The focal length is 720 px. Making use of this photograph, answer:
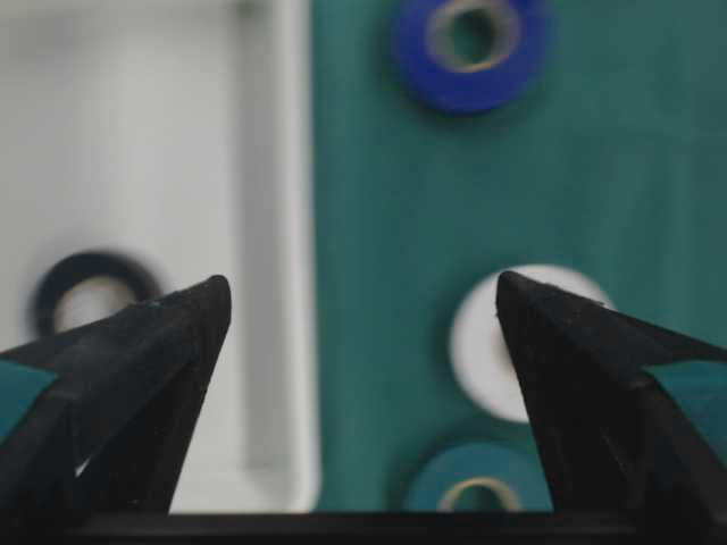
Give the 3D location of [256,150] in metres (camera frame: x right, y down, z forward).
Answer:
(-0.051, -0.061, 0.376)

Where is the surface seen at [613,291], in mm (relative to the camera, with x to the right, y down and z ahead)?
(133, 12, 368)

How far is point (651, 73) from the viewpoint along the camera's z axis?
362 mm

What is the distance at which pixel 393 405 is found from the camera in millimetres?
378

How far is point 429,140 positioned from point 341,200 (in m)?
0.055

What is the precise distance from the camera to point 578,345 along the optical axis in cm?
11.2

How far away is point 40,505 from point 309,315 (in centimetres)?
25.6

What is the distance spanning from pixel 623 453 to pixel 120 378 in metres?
0.074

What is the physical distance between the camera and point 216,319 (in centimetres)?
15.7

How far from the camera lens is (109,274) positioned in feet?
1.178

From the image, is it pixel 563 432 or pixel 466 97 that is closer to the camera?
pixel 563 432

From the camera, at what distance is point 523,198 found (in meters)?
0.369

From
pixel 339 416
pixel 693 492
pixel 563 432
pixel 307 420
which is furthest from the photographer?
pixel 339 416

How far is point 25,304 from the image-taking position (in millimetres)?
384

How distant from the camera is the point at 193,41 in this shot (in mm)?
375

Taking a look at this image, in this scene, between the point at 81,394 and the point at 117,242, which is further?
the point at 117,242

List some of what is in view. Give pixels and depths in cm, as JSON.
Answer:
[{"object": "black tape", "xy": [92, 298], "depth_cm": 37.1}]

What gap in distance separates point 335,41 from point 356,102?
33mm
